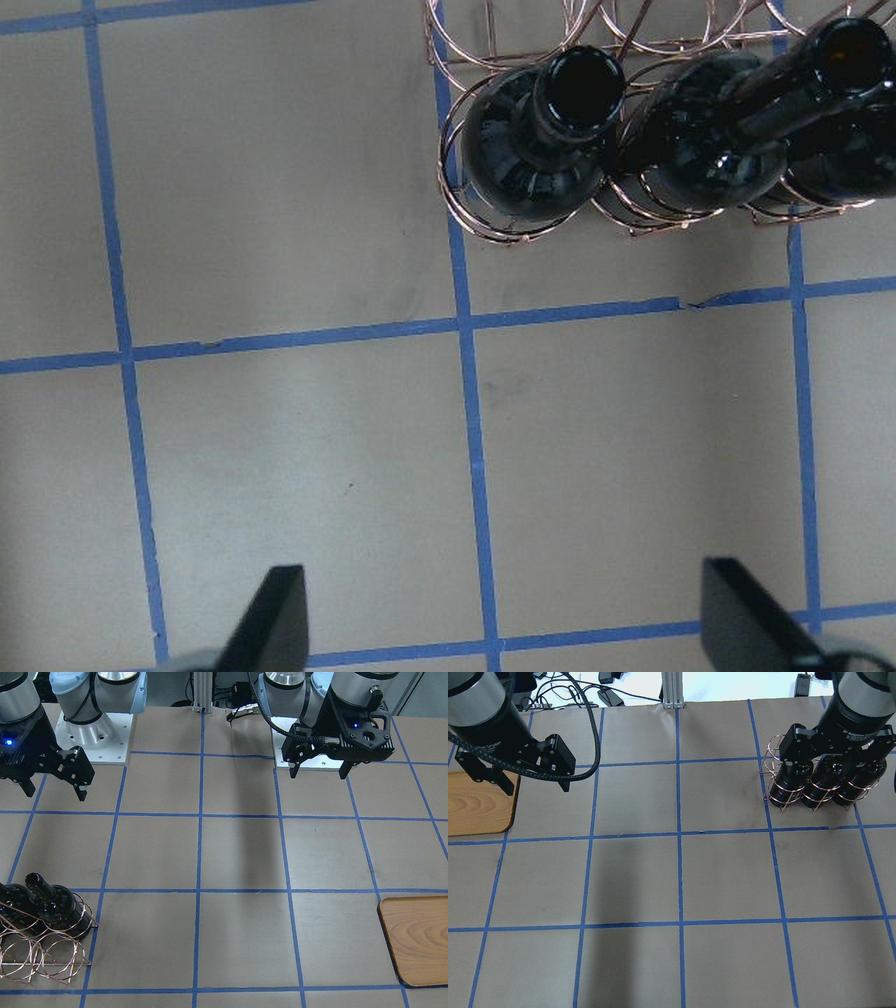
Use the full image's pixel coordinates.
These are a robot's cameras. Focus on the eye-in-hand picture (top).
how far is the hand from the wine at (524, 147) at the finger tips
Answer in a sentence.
The distance separating the wine at (524, 147) from the fingertips is 6.6 inches.
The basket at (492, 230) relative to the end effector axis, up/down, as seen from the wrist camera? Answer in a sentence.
The TCP, moving up or down in the tool frame to center on the basket at (492, 230), needs to go 4.1 inches up.
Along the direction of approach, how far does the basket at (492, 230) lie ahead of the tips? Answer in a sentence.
Along the gripper's pointing direction, the basket at (492, 230) lies ahead of the fingertips by 11.9 inches.
